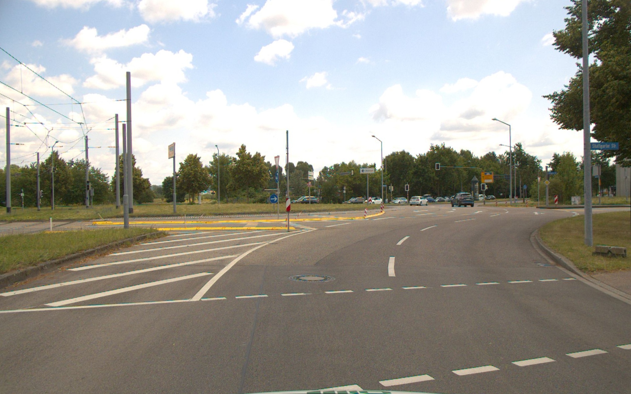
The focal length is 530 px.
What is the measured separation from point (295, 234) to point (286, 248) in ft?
14.4

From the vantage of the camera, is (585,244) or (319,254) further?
(585,244)

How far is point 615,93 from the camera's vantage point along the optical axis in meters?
16.0

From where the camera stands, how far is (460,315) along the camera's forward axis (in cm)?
669

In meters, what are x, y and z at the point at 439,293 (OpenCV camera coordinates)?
(1.86, 1.48, 8.29)

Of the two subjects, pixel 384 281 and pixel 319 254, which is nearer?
pixel 384 281

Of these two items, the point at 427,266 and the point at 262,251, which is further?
the point at 262,251

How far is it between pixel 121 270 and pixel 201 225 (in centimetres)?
1381

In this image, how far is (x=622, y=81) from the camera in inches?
661

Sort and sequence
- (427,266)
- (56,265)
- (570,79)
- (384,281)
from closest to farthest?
(384,281), (56,265), (427,266), (570,79)

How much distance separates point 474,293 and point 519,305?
0.95 m

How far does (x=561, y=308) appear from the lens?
7354mm

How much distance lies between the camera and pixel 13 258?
1007cm

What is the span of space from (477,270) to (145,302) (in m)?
6.57

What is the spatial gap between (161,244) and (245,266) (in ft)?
16.6

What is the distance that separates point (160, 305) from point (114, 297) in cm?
99

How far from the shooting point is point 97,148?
161 feet

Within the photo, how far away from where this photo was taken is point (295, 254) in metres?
13.1

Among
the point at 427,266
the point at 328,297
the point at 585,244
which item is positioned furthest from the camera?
the point at 585,244

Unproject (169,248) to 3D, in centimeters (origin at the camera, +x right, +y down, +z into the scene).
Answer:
(-406, 140, 1425)

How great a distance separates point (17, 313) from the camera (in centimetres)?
669

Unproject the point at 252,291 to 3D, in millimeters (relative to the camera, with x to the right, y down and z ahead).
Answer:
(-1053, 1434, 8152)

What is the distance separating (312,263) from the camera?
37.8 feet
